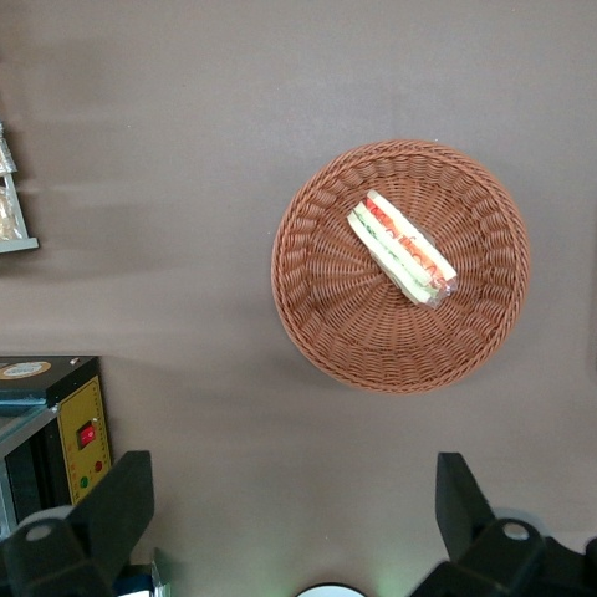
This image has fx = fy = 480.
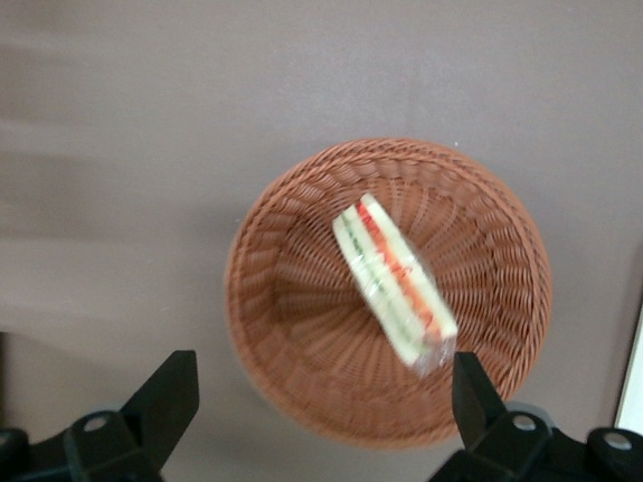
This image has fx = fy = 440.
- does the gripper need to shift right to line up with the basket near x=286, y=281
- Nope
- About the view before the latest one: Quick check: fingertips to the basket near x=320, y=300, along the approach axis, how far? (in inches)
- Approx. 17.4 in
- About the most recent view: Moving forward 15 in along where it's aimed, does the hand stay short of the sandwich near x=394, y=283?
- Nope
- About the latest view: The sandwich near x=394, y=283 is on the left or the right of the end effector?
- Right
